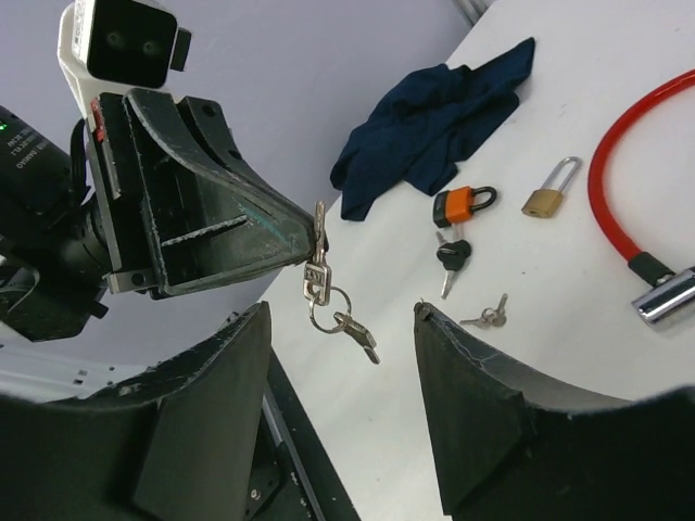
forward distance from the jaw tips along the gripper's pointing direction to the brass padlock at (x=544, y=201)	0.214m
the brass padlock at (x=544, y=201) L/R of the jaws	right
